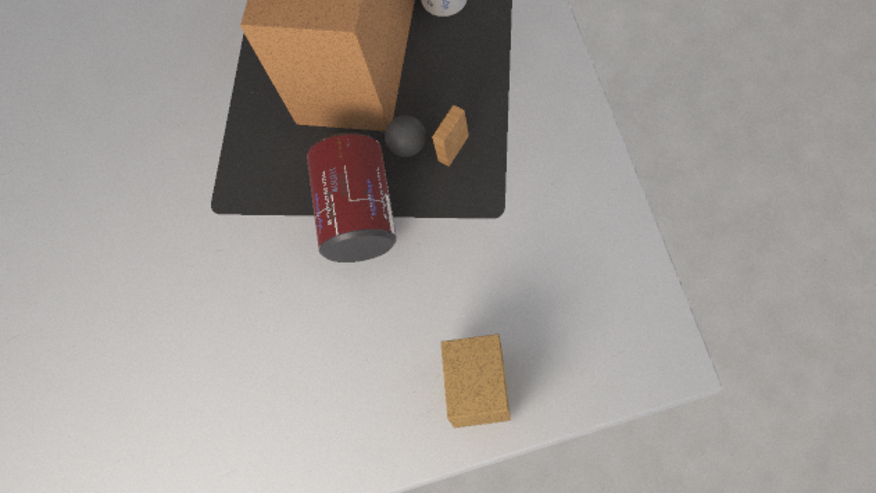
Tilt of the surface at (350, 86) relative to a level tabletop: 90°
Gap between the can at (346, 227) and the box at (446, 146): 2.1 inches
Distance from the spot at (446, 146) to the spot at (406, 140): 1.7 inches
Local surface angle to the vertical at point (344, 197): 89°
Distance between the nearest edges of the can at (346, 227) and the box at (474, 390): 4.5 inches
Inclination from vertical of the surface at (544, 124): 90°
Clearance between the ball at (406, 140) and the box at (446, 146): 0.7 inches
